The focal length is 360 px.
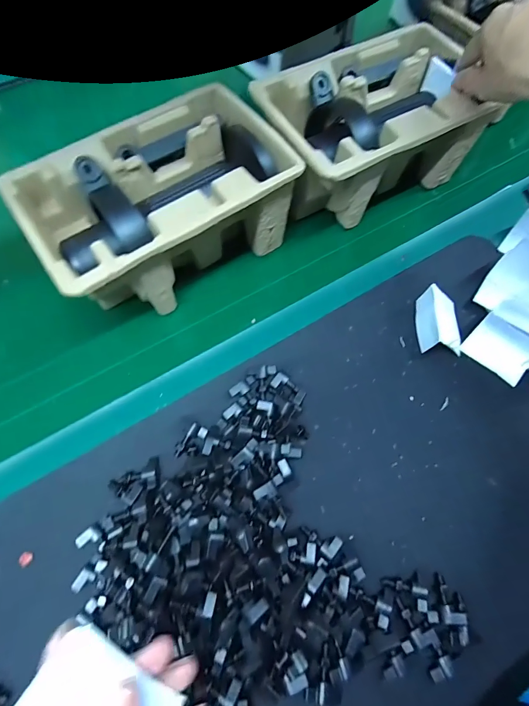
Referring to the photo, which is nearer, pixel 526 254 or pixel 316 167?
pixel 316 167

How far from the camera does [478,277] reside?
384mm

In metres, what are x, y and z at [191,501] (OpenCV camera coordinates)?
(-0.059, 0.121, 0.295)

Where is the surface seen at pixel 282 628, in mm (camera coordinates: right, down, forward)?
(12, 189, 249)

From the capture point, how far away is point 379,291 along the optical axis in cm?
38.2

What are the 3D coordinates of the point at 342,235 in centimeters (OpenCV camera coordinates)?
(9.0, -13.7, 42.2)

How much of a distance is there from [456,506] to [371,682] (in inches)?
5.56

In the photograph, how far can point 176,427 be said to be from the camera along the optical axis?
1.063ft

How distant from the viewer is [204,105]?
36.5cm

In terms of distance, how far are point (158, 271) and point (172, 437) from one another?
145 mm

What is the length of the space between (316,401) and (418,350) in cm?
11.3

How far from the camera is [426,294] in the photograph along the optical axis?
13.89 inches

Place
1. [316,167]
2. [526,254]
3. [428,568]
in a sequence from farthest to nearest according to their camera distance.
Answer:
[526,254]
[316,167]
[428,568]

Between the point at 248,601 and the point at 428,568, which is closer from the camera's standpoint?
the point at 248,601

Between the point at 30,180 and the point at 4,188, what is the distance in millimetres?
22

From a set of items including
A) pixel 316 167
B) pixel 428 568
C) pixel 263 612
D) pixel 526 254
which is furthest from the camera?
pixel 526 254

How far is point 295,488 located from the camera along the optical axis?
307mm

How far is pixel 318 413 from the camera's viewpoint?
329 millimetres

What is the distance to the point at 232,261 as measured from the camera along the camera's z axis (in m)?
0.407

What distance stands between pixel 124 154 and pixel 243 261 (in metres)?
0.151

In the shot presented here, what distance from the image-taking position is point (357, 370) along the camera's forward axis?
1.144 feet

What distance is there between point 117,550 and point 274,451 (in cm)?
13.7

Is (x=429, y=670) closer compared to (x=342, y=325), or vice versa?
(x=429, y=670)
